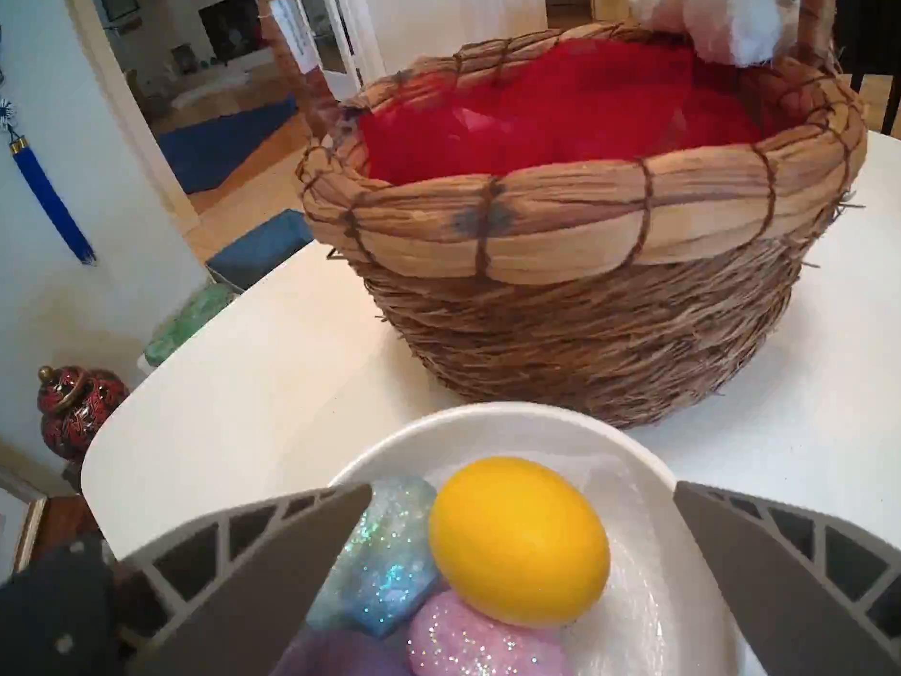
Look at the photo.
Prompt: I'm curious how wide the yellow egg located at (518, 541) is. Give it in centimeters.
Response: Something like 4.8cm.

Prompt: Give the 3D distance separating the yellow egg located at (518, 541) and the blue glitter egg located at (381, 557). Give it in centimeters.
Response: roughly 4.6cm

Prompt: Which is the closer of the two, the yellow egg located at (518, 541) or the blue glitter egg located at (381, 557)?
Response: The yellow egg is closer to the camera.

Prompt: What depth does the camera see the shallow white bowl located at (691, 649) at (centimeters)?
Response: 12.7cm from the camera.

